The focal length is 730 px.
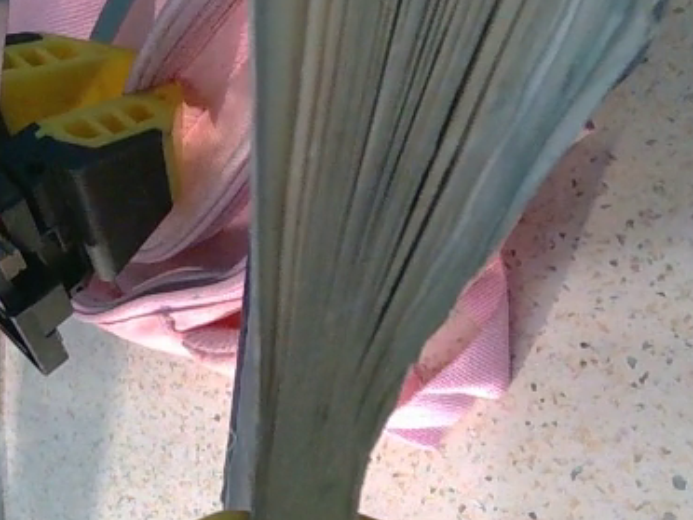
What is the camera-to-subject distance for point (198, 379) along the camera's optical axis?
349 mm

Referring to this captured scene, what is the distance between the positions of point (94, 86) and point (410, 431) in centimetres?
16.6

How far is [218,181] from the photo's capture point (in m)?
0.250

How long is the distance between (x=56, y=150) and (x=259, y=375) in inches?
6.69

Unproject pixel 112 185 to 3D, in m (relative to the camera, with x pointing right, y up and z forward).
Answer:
(-0.072, 0.023, 0.219)

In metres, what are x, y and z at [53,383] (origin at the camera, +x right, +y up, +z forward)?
(-0.192, -0.080, 0.459)

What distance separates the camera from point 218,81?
248 mm

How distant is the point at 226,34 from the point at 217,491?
8.25 inches

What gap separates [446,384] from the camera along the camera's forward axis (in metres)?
0.242

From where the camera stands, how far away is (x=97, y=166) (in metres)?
0.209

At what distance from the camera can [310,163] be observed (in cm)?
6.0

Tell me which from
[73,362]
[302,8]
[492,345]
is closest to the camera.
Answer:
[302,8]

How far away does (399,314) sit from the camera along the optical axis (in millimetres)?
65

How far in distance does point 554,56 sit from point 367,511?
0.241 meters

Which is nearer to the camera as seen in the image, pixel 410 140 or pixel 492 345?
pixel 410 140

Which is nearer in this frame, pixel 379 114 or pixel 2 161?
pixel 379 114

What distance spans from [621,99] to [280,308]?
7.13 inches

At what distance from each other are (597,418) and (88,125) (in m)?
0.176

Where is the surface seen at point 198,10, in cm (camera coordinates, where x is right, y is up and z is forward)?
(-4.9, 8.2, 23.9)

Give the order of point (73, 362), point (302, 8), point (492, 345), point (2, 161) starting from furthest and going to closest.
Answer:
point (73, 362)
point (492, 345)
point (2, 161)
point (302, 8)

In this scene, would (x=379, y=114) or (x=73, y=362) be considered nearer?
(x=379, y=114)

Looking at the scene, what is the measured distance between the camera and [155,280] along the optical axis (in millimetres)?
268

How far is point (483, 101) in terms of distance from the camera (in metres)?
0.063
